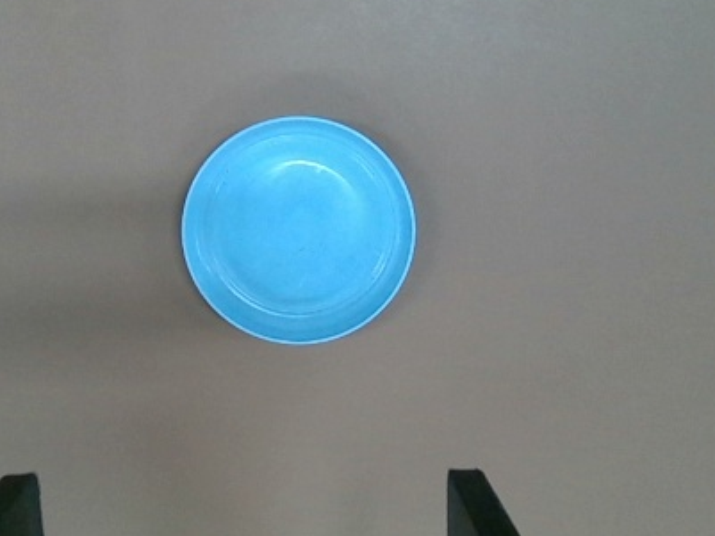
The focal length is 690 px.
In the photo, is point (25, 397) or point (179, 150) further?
point (25, 397)

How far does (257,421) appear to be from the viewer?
0.649m

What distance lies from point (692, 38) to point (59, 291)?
0.586 metres

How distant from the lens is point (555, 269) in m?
0.633

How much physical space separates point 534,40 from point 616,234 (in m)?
0.185

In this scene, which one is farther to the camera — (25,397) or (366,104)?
(25,397)

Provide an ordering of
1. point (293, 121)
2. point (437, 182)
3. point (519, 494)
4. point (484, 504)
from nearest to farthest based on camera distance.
point (484, 504)
point (293, 121)
point (437, 182)
point (519, 494)

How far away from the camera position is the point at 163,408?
0.638 m

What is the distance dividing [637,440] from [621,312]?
0.130m

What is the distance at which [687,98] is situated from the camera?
0.602 meters

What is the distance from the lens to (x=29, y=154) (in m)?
0.567

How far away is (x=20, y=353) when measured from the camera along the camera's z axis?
2.009 ft

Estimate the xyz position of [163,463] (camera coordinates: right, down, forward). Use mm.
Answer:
(-186, 187, 652)

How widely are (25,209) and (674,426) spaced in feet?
2.061

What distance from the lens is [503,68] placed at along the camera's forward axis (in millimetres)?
583

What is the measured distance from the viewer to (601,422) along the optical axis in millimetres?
676

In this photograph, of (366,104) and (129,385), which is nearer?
(366,104)

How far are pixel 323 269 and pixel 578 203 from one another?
229 millimetres

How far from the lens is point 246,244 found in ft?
1.965

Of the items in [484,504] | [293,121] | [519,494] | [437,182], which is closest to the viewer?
[484,504]

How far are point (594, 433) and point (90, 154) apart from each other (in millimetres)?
528

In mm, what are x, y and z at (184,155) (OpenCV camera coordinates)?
(-149, -97, 579)

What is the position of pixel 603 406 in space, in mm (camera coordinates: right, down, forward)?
(227, 128, 672)
